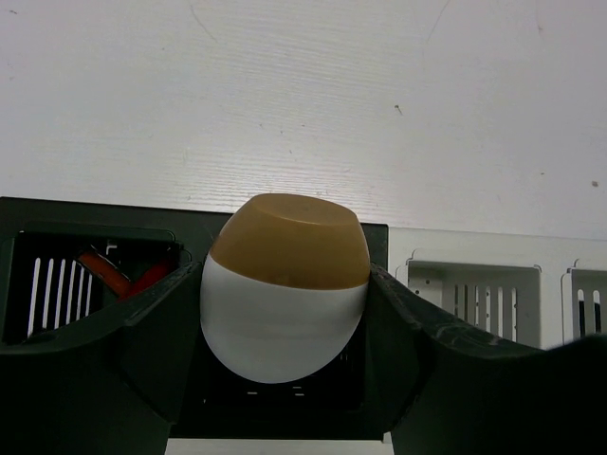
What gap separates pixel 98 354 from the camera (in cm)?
7.1

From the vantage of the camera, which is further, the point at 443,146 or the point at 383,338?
the point at 443,146

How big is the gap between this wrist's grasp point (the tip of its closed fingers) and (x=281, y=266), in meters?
0.028

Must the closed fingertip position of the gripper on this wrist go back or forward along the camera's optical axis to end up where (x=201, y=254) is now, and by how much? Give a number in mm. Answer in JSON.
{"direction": "forward", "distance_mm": 29}

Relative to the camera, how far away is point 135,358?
0.285 feet

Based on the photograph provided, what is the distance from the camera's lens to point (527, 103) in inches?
13.94

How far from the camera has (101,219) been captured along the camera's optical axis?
6.92 inches

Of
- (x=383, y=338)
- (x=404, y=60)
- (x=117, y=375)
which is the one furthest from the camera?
(x=404, y=60)

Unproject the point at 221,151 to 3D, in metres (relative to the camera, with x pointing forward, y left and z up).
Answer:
(0.316, 0.064, 0.068)

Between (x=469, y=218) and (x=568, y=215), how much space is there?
10.1cm

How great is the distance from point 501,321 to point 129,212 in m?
0.223

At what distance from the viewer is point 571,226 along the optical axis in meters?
0.347

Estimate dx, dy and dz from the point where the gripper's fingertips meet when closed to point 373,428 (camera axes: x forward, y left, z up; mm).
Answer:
(30, -43, -79)

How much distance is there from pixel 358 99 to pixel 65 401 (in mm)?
325

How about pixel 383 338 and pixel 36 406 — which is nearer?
pixel 36 406

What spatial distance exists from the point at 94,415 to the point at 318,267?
2.92 inches

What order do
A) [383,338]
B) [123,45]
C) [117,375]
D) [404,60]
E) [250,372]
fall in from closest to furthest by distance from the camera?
1. [117,375]
2. [383,338]
3. [250,372]
4. [123,45]
5. [404,60]

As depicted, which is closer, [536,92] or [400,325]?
[400,325]

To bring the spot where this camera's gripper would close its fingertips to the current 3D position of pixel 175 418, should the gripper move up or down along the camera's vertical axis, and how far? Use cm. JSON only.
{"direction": "down", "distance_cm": 4.2}

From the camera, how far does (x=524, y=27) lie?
1.188ft

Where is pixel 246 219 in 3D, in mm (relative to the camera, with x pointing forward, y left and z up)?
(130, 17, 4)

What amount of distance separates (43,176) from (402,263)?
11.29 inches

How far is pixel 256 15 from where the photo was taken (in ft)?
1.088

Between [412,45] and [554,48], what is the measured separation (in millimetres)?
148

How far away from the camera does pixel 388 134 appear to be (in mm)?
334

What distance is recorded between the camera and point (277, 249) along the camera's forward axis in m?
0.122

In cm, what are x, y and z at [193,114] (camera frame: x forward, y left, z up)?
(31.6, 8.7, 10.0)
